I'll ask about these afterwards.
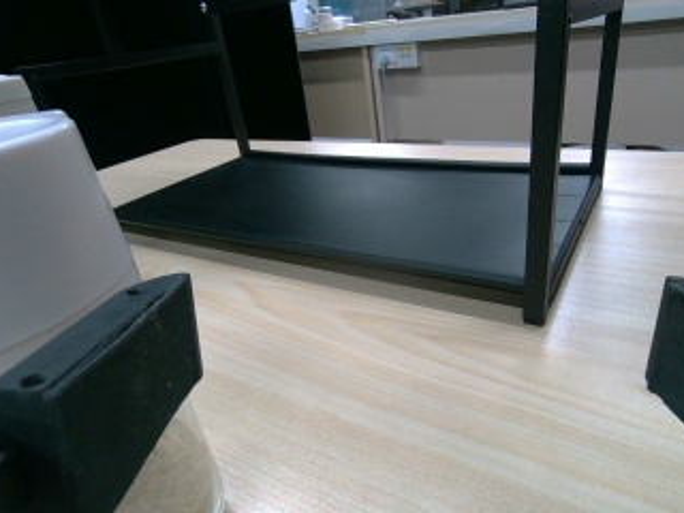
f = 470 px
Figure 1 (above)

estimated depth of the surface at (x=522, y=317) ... 15.6 centimeters
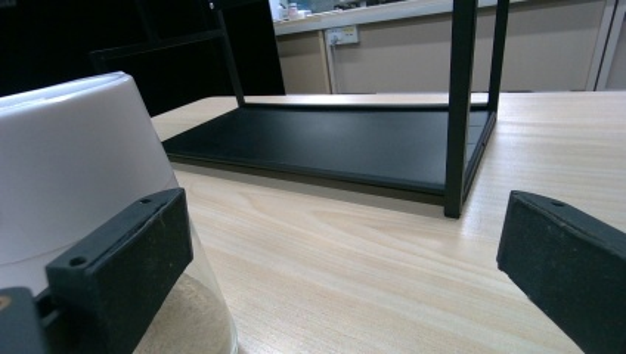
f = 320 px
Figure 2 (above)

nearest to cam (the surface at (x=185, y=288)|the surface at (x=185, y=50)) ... the surface at (x=185, y=288)
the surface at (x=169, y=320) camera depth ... 7.3 centimeters
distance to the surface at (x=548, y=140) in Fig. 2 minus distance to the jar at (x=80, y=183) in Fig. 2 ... 15.5 centimeters
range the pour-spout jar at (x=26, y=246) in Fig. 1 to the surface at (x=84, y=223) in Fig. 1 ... 0.9 centimeters
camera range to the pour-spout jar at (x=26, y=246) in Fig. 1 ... 6.1 centimeters
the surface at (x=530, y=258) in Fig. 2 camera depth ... 5.6 centimeters
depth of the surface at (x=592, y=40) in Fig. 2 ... 75.1 centimeters
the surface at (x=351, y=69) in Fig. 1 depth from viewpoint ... 106.8 centimeters
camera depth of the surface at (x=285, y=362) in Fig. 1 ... 15.7 centimeters
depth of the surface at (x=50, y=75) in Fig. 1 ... 26.1 centimeters
